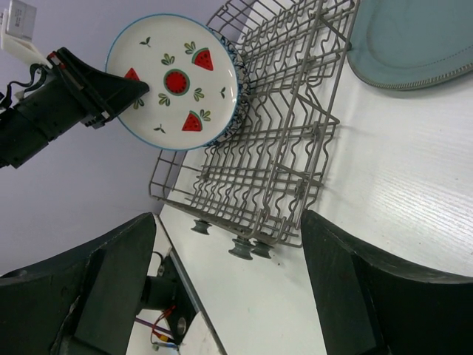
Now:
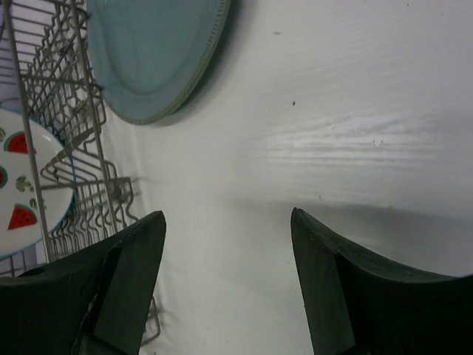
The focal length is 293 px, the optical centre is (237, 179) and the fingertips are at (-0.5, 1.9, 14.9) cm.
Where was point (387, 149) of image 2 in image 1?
out of view
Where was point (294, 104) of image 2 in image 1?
out of view
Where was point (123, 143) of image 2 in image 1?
[340, 96]
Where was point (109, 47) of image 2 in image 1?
[373, 22]
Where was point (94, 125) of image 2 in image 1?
[316, 76]
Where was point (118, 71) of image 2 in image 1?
[372, 41]
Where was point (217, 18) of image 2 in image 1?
out of view
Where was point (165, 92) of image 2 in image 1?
[421, 68]
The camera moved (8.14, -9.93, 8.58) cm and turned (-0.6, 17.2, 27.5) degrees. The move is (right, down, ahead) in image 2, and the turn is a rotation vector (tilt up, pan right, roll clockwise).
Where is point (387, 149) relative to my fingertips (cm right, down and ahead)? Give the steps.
Match in image 1: out of view, so can't triangulate
Depth: about 14.4 cm
Right of the camera = (x - centre x) * depth / focal length = (387 - 237) * 14.4 / 293 = 7.4 cm
Down from the camera = (y - centre y) * depth / focal length = (149 - 179) * 14.4 / 293 = -1.5 cm
Offset = (right, down, depth) - fingertips = (7.4, -1.5, 14.4) - (-0.5, 1.9, 14.9) = (7.9, -3.4, -0.5) cm
If I closed now, would that point be between the fingertips? no
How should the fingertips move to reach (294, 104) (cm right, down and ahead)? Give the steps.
Match in image 1: out of view, so can't triangulate
Depth: about 17.9 cm
Right of the camera = (x - centre x) * depth / focal length = (294 - 237) * 17.9 / 293 = 3.5 cm
Down from the camera = (y - centre y) * depth / focal length = (104 - 179) * 17.9 / 293 = -4.6 cm
Offset = (right, down, depth) - fingertips = (3.5, -4.6, 17.9) - (-0.5, 1.9, 14.9) = (4.0, -6.5, 3.0) cm
If I closed now, would that point be between the fingertips? no
